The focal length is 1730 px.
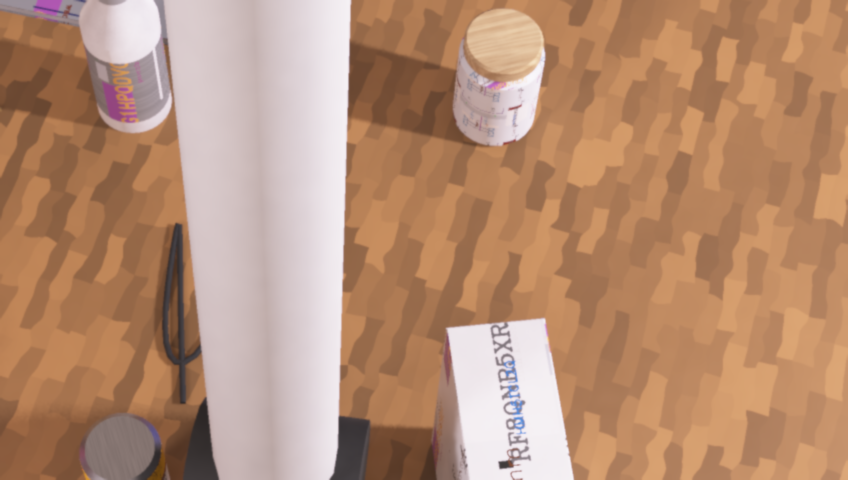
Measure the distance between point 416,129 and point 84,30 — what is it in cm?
27.9

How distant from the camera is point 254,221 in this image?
772 millimetres

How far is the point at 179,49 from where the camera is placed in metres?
0.695

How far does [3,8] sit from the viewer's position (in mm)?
1440

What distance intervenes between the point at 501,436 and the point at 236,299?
0.290m

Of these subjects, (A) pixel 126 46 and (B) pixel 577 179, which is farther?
(B) pixel 577 179

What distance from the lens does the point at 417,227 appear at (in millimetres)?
1362

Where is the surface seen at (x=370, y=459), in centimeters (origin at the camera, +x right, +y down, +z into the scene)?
(-3.9, 16.1, 126.9)

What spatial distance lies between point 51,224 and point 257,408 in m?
0.480

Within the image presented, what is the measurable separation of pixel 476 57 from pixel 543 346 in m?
0.295

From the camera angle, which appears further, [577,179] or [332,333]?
[577,179]

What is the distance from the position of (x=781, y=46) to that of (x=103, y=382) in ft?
2.054

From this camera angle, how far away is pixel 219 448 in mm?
1002

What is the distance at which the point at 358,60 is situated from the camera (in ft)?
4.704

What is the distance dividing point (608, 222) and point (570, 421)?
17.4cm

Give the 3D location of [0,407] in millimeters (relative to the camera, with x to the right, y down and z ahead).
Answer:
(-311, 123, 1275)

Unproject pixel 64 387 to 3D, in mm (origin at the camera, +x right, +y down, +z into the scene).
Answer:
(-266, 109, 1285)

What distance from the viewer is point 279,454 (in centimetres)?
97.4

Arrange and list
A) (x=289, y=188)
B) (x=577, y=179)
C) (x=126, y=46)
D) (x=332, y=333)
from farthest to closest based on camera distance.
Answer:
(x=577, y=179), (x=126, y=46), (x=332, y=333), (x=289, y=188)

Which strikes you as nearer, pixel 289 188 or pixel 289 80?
pixel 289 80

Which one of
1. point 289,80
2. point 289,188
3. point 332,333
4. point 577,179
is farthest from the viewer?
point 577,179

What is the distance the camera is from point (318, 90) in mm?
708

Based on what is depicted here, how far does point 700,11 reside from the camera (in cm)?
147.3
